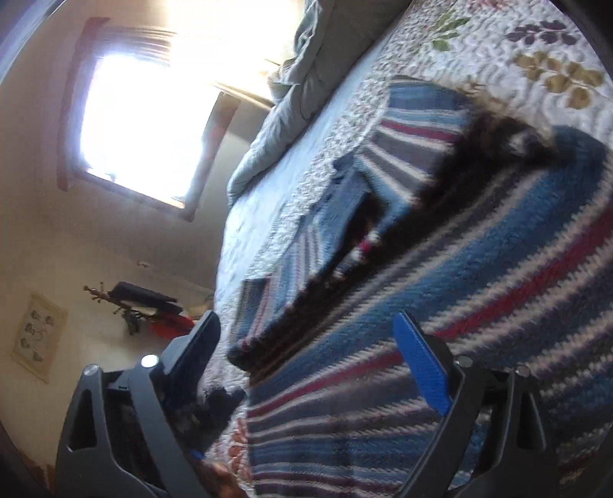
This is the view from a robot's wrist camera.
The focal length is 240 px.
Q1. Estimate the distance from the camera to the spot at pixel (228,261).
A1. 1.152 m

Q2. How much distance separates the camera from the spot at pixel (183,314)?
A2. 2.244 m

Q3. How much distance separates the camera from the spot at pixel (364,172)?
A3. 0.264 m

